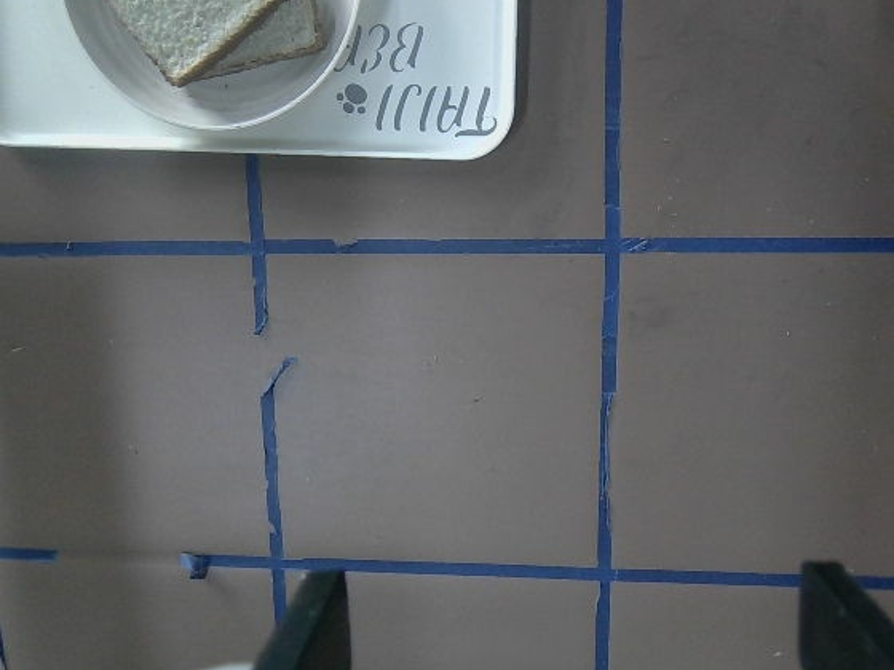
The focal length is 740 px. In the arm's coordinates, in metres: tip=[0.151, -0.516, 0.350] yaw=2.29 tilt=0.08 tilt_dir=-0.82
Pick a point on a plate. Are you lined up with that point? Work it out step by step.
Plate: at (249, 98)
Where the gripper would land: (575, 339)
Offset right in the image ≈ -0.216 m
Offset up in the image ≈ 0.168 m
Image right, in the arm's axes = (cos(yaw), sin(yaw)) = (cos(2.29), sin(2.29)) = (-0.659, 0.752)
Image up, in the arm's axes = (-sin(yaw), cos(yaw)) = (-0.752, -0.659)
Move = offset right * image right + offset up * image up = -0.216 * (-0.659, 0.752) + 0.168 * (-0.752, -0.659) = (0.016, -0.273) m
Goal = tip + move = (0.151, -0.516) + (0.016, -0.273) = (0.167, -0.789) m
Distance to move = sqrt(0.016^2 + (-0.273)^2) = 0.273 m
Lined up (within 0.02 m)? 0.273 >= 0.02, so no
